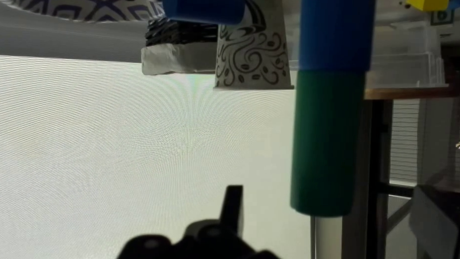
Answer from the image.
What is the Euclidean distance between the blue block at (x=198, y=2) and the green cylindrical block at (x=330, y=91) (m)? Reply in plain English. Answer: The actual distance between the blue block at (x=198, y=2) and the green cylindrical block at (x=330, y=91) is close to 0.185 metres.
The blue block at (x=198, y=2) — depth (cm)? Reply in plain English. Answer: The blue block at (x=198, y=2) sits 28.1 centimetres from the camera.
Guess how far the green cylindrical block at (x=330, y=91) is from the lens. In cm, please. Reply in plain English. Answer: The z-distance from the camera to the green cylindrical block at (x=330, y=91) is 14.2 centimetres.
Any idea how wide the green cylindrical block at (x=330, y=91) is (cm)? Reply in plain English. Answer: The real width of the green cylindrical block at (x=330, y=91) is roughly 2.6 centimetres.
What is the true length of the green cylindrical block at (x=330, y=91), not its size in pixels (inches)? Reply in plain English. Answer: Measured along its longest side, the green cylindrical block at (x=330, y=91) is about 2.3 inches.
